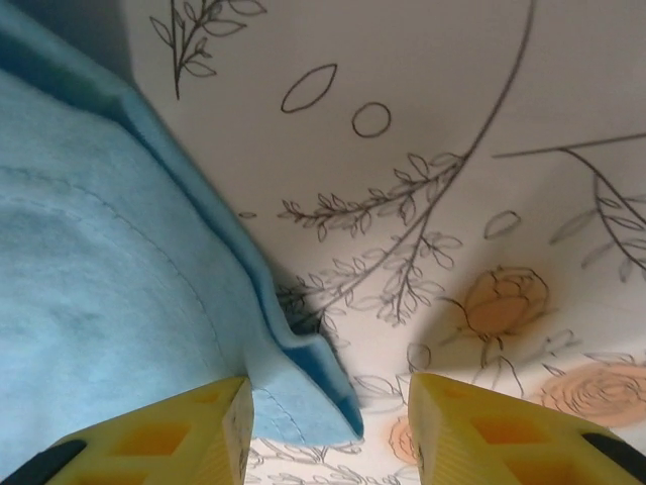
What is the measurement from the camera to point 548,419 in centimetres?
6.7

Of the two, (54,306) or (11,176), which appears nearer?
(11,176)

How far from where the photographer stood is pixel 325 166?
70 mm

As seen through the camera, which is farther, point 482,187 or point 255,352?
point 255,352

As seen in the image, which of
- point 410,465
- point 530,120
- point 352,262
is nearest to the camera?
point 530,120

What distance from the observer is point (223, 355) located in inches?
3.67

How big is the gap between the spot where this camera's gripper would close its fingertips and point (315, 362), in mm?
8

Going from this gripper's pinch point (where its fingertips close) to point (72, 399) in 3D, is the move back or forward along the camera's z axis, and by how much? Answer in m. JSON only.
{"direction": "forward", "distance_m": 0.027}

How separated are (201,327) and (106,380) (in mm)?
44

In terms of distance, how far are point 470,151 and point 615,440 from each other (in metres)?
0.051

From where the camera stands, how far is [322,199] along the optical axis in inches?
2.89

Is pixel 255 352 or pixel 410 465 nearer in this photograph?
pixel 255 352

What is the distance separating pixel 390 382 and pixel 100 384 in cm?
8.2

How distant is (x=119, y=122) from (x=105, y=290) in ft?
0.130

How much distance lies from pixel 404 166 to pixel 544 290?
0.128 ft

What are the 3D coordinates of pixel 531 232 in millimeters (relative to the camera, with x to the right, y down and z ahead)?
(37, -2, 71)

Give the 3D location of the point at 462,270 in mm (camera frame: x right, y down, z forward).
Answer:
(27, 6, 78)

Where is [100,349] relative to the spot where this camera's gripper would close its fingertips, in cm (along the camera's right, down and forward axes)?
(-6.0, -0.8, 0.9)

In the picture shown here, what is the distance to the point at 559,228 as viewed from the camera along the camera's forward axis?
69 mm

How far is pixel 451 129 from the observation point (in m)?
0.062

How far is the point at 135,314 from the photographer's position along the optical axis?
0.301 feet

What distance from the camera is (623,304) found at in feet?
0.250

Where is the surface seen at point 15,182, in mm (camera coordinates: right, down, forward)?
(-57, -11, 72)

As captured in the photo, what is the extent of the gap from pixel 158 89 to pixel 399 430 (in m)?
0.106

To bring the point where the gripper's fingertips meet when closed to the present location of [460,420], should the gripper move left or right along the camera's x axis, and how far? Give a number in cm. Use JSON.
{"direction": "right", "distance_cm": 2.2}

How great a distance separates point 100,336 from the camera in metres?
0.100

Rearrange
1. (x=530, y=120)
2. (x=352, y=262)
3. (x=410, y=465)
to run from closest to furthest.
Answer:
1. (x=530, y=120)
2. (x=352, y=262)
3. (x=410, y=465)
